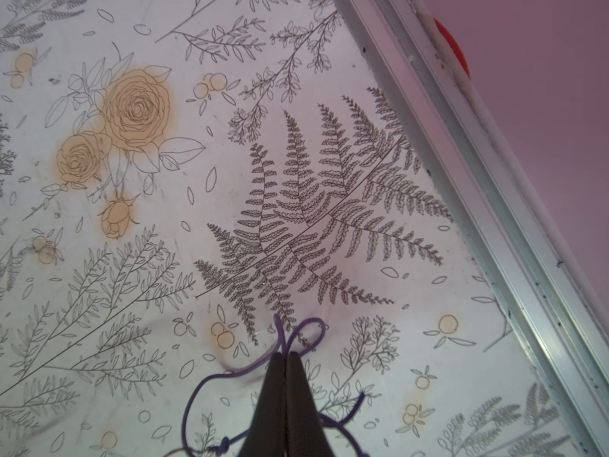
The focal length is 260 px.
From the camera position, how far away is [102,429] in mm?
127

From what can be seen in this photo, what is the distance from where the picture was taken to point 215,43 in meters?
0.135

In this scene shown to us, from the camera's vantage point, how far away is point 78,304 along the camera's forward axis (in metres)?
0.130

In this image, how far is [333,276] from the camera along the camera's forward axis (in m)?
0.127

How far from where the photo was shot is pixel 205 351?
5.01 inches

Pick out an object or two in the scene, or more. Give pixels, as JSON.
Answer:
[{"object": "purple strand", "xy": [297, 332]}]

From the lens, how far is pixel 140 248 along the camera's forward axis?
5.13 inches

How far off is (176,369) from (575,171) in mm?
242

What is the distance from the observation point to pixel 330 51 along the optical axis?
0.133 meters

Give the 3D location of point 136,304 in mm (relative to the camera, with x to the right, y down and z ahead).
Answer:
(-89, 37, 129)

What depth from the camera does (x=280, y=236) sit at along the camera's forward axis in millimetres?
129

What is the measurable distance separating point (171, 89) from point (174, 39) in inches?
1.05

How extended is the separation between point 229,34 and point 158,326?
0.493 ft

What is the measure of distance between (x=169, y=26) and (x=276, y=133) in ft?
0.278

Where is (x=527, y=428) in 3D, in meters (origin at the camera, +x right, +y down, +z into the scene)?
(0.098, 0.082, 0.122)
